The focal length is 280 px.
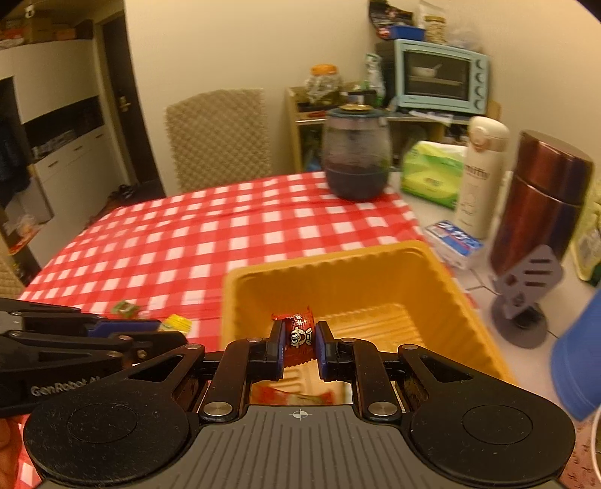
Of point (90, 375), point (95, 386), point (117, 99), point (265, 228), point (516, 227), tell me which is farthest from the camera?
point (117, 99)

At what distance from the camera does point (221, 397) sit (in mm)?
60

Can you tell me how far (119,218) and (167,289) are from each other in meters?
0.353

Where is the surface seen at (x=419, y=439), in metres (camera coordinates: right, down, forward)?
(0.024, 0.036, 0.044)

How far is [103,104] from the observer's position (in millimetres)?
2136

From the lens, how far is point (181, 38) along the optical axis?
0.930m

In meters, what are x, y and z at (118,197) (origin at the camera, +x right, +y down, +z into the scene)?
(-1.889, -0.650, 2.465)

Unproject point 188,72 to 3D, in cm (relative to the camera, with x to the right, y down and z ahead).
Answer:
(-52.6, -88.7, 104.1)

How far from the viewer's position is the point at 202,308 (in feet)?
1.072

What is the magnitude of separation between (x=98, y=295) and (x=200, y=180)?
34.51 inches

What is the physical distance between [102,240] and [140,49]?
1136 mm

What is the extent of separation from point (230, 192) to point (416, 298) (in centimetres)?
44.9

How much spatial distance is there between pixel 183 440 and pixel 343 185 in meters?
0.478

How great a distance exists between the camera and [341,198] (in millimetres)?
506

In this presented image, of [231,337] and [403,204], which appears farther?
[403,204]

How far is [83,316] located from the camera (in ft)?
0.456

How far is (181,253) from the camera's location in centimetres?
42.3

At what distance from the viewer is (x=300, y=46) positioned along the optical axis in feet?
3.337

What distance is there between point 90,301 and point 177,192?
1.202 metres

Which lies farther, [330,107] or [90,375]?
[330,107]

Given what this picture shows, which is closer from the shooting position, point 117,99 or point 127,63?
point 127,63

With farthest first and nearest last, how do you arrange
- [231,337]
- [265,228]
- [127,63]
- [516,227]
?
[127,63] > [265,228] > [516,227] > [231,337]

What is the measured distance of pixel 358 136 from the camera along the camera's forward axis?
0.427 meters
